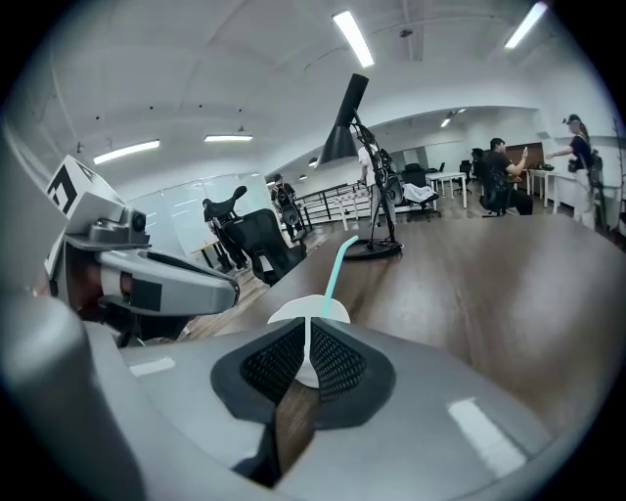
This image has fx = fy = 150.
The vector from the cup seen at x=309, y=309 to the spot at x=318, y=261 has a length of 0.32 metres.
The spot at x=394, y=312 has a depth from the camera of 0.22 metres.
distance from the spot at x=380, y=121 to the spot at x=289, y=276 is roughly 3.80 metres
In camera coordinates, the cup seen at x=309, y=309 has a depth of 0.19 metres.
Of the spot at x=254, y=278 and the spot at x=318, y=261, the camera is farther from the spot at x=254, y=278.
From the lens, the spot at x=289, y=276 is about 0.47 metres away.
The distance of the spot at x=254, y=278 from the spot at x=406, y=131 is about 5.08 metres.
